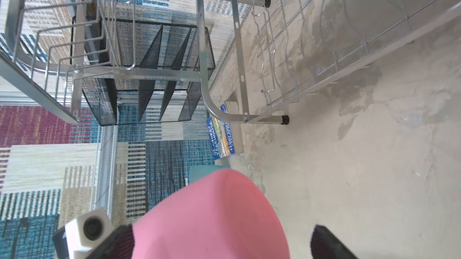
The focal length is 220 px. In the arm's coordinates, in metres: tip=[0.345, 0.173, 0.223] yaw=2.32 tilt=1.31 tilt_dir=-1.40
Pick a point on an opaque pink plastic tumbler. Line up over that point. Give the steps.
Opaque pink plastic tumbler: at (210, 256)
Going straight down, the gripper lands at: (219, 238)
Offset right in the picture ≈ -0.002 m
Offset up in the picture ≈ -0.006 m
Picture right, in the arm's axes = (cos(yaw), sin(yaw)) = (cos(2.32), sin(2.32)) = (-0.681, 0.732)
Picture up, in the arm's axes = (-sin(yaw), cos(yaw)) = (-0.732, -0.681)
Move = offset right × picture right + offset up × picture up = -0.002 × (-0.681, 0.732) + (-0.006) × (-0.732, -0.681) = (0.006, 0.003) m
Target = tip + move = (0.345, 0.173) + (0.006, 0.003) = (0.351, 0.176) m
Distance to move = √(0.006² + 0.003²) = 0.007 m
Lined up to begin with (within 0.02 m)? 0.007 < 0.02, so yes
